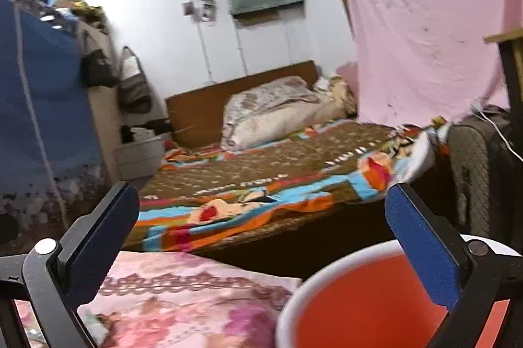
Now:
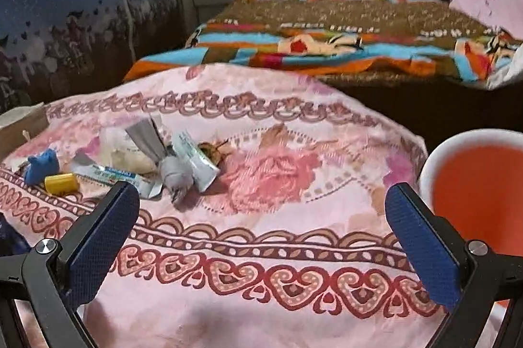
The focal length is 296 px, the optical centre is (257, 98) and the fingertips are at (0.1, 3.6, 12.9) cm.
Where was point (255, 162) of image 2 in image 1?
[135, 325]
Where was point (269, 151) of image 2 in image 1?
[145, 317]
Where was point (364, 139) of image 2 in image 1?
[212, 299]
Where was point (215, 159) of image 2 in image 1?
[107, 325]
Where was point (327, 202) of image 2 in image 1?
[174, 347]
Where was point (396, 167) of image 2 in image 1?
[237, 316]
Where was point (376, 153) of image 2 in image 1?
[220, 309]
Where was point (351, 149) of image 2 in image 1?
[199, 309]
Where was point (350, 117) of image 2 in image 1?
[210, 282]
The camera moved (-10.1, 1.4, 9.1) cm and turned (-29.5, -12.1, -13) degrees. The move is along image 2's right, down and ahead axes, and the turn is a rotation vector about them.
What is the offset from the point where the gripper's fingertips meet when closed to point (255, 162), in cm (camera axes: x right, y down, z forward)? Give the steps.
Same point in image 1: (135, 325)
Lens distortion: too large to triangulate
Depth ≈ 23.1 cm
Right of the camera = (x - centre x) · depth / focal length = (255 - 257) · 23.1 / 296 = -0.2 cm
Down from the camera = (y - centre y) · depth / focal length = (162 - 98) · 23.1 / 296 = 5.0 cm
Offset = (right, down, depth) - fingertips = (-0.2, 5.0, 23.1) - (0.1, 3.6, 12.9) = (-0.3, 1.4, 10.2) cm
Would the fingertips close on that exact spot? no
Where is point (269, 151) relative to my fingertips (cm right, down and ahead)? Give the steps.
Same point in image 1: (145, 317)
Lens distortion: too large to triangulate
Depth ≈ 24.0 cm
Right of the camera = (x - centre x) · depth / focal length = (269 - 257) · 24.0 / 296 = 1.0 cm
Down from the camera = (y - centre y) · depth / focal length = (151 - 98) · 24.0 / 296 = 4.3 cm
Offset = (right, down, depth) - fingertips = (1.0, 4.3, 24.0) - (0.1, 3.6, 12.9) = (0.9, 0.7, 11.1) cm
Would the fingertips close on that exact spot? no
